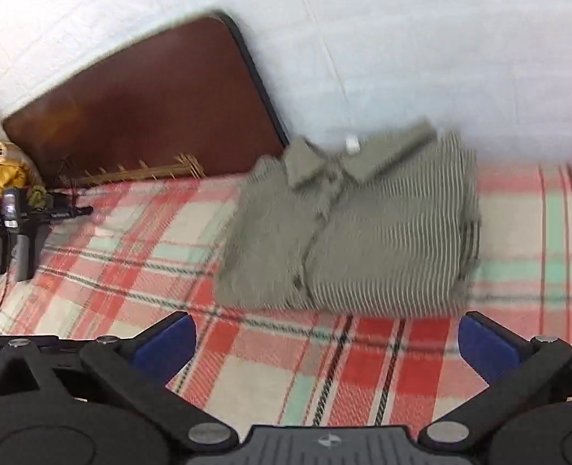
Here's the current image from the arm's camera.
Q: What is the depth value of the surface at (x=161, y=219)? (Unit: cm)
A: 58.7 cm.
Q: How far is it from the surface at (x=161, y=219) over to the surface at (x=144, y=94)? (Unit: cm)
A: 18.4 cm.
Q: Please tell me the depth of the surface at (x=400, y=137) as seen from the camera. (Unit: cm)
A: 40.7 cm.
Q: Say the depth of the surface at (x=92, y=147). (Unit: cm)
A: 70.3 cm.
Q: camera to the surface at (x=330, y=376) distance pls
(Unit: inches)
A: 12.4 in.
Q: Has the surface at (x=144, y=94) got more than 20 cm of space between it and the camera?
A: Yes.
